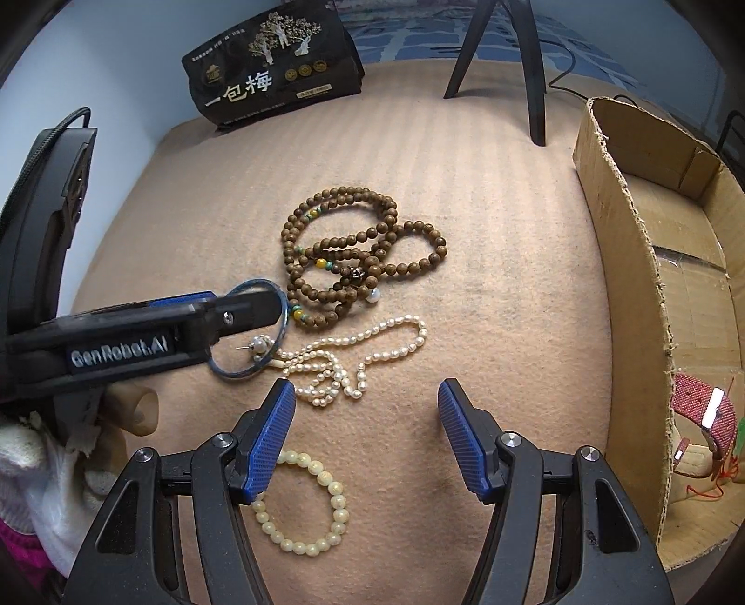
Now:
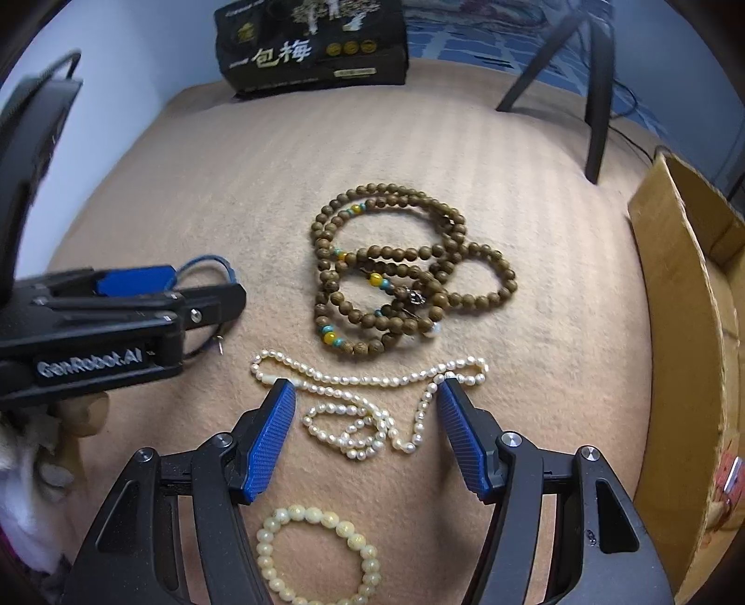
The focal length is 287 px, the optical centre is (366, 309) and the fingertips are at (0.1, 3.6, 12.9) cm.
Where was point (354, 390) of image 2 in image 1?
[316, 351]
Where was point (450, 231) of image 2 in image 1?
[384, 216]
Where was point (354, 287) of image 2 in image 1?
[315, 274]
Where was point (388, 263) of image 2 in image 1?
[336, 251]
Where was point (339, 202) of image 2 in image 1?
[301, 210]
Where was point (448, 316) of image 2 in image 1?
[387, 283]
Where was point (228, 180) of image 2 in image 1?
[220, 206]
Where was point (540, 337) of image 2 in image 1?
[472, 289]
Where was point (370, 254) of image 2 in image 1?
[323, 246]
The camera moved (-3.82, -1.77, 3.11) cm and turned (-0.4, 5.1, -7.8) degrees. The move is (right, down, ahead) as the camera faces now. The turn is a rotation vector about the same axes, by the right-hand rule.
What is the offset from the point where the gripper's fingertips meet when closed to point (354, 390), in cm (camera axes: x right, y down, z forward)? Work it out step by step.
Match in image 1: (316, 351)
Lens distortion: small
With the camera's turn undone = (316, 351) rotated by (0.4, -5.1, 7.8) degrees = (284, 341)
Parallax in x = 284 - 354 = -70 px
Pixels from centre = 284 - 366 = -82 px
Depth = (focal length × move right - pixels from centre × move ahead) / parallax = (287 × (-3.82) - (-82) × 3.11) / (-70) = (-1096.34 - (-255.02)) / (-70) = -841.32 / (-70) = 12.0 cm
Right of the camera = (x - centre x) × depth / focal length = (354 - 366) × 12.0 / 287 = -0.5 cm
Down from the camera = (y - centre y) × depth / focal length = (390 - 309) × 12.0 / 287 = 3.4 cm
Offset = (right, down, depth) - fingertips = (-0.5, 3.4, 12.0) - (0.1, 3.6, 12.9) = (-0.6, -0.2, -0.9) cm
Between the fingers? yes
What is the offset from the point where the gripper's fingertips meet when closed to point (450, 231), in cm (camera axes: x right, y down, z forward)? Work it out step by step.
Match in image 1: (384, 216)
Lens distortion: small
With the camera's turn undone = (384, 216) rotated by (0.4, -5.1, 7.8) degrees = (371, 216)
Parallax in x = 371 - 450 = -79 px
Pixels from centre = 371 - 366 = 5 px
Depth = (focal length × move right - pixels from centre × move ahead) / parallax = (287 × (-3.82) - 5 × 3.11) / (-79) = (-1096.34 - 15.55) / (-79) = -1111.89 / (-79) = 14.1 cm
Right of the camera ≈ 4.4 cm
Down from the camera ≈ -4.0 cm
Offset = (right, down, depth) - fingertips = (4.4, -4.0, 14.1) - (0.1, 3.6, 12.9) = (4.3, -7.6, 1.2) cm
Between the fingers? no
